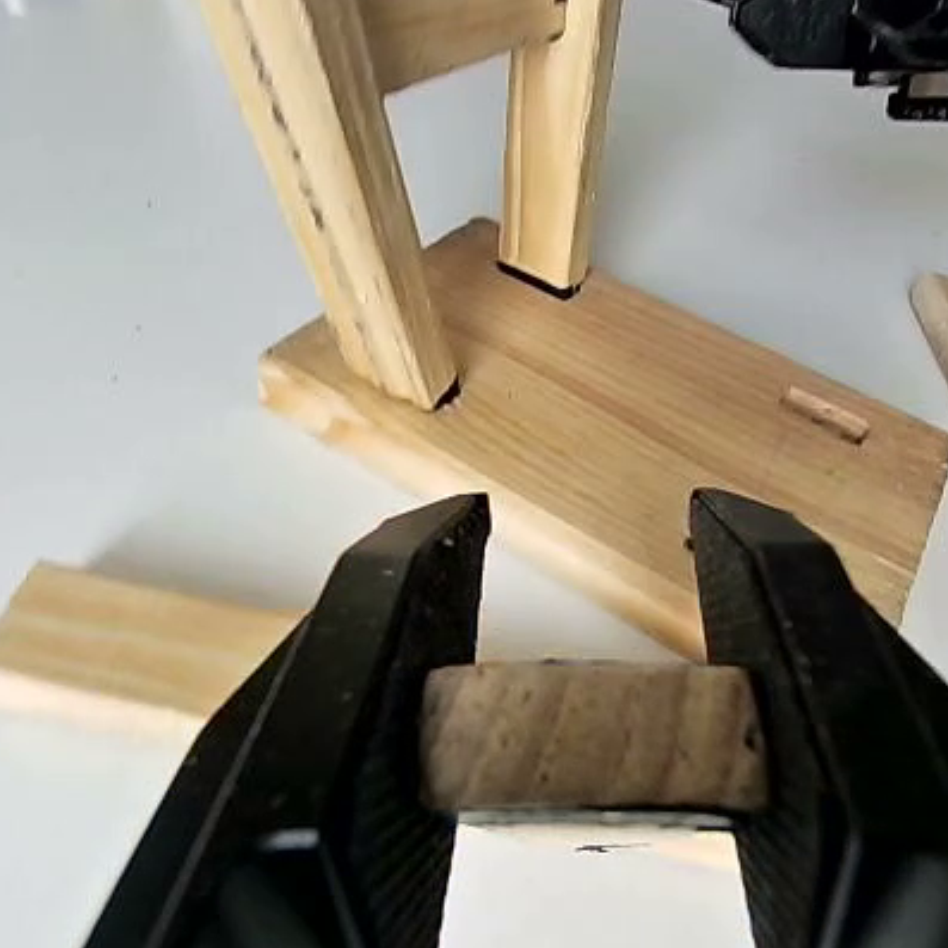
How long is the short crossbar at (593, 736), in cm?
Around 3 cm long.
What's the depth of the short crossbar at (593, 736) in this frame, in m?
The camera is 0.07 m from the short crossbar at (593, 736).
